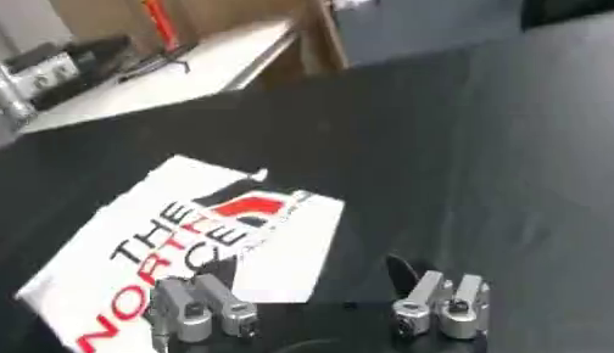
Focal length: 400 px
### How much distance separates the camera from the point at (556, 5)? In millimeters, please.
1312 mm

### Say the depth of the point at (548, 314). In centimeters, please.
22.0 cm

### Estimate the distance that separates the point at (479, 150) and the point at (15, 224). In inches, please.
27.3 in

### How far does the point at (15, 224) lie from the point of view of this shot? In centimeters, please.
62.7 cm

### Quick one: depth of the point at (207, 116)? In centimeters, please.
71.1 cm

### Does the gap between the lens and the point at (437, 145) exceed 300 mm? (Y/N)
Y

